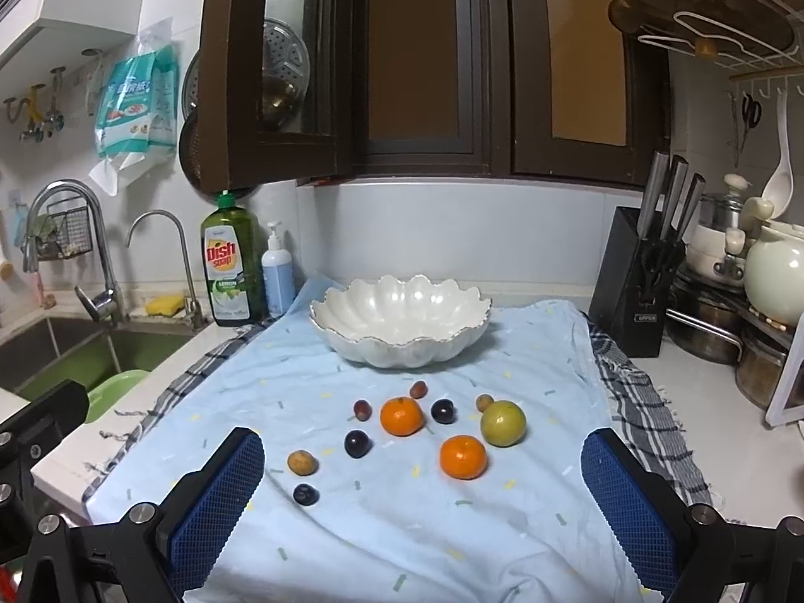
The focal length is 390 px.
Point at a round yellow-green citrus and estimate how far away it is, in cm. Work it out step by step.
Position in the image: (503, 423)
Endpoints: (480, 424), (526, 424)
Apparent size = 526 − 480 = 46 px
Physical size ≈ 4.8 cm
Depth = focal length × physical size / apparent size = 390 × 4.8 / 46 = 40.7 cm
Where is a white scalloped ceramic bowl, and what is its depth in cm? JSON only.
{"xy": [402, 328], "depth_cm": 66.7}
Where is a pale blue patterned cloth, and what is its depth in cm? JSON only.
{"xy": [418, 543], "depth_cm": 27.4}
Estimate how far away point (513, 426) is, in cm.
38.0
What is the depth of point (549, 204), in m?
0.681
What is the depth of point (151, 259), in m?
0.787
